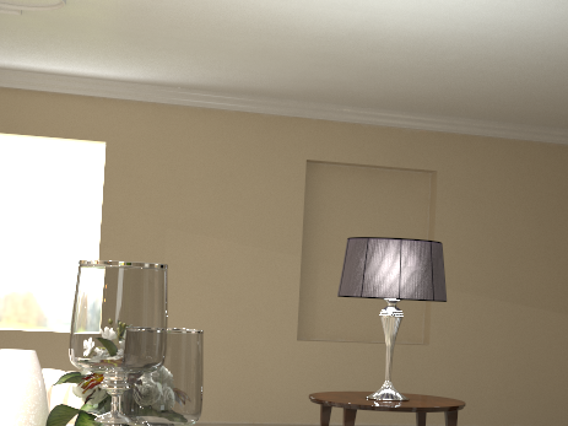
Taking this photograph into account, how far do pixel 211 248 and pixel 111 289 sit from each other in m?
5.08

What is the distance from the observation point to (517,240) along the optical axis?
8.38 meters

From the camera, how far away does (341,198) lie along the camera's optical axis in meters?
8.26

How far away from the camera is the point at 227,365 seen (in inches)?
309

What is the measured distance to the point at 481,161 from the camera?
8.36 metres

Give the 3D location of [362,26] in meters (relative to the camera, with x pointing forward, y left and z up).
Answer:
(5.76, -0.42, 0.99)

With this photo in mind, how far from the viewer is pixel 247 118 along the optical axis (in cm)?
801

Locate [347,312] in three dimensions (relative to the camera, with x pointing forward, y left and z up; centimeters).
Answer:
(822, -49, -75)

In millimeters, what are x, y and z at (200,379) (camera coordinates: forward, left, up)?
(3109, 234, -474)

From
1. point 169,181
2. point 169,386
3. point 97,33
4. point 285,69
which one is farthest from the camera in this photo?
point 169,181

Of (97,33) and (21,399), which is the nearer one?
(21,399)

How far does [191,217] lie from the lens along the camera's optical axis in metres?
7.88

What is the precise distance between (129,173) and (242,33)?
2.03 meters

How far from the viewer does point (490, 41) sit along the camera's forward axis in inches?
231

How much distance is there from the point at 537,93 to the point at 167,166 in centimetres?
266

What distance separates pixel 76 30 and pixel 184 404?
147 inches

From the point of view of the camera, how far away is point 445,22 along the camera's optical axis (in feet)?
18.2

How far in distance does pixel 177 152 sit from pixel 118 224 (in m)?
0.66

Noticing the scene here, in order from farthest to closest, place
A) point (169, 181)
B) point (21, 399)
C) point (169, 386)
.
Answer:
1. point (169, 181)
2. point (21, 399)
3. point (169, 386)

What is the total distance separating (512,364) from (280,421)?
1873mm

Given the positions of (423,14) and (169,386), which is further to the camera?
(423,14)

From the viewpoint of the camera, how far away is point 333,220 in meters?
8.24
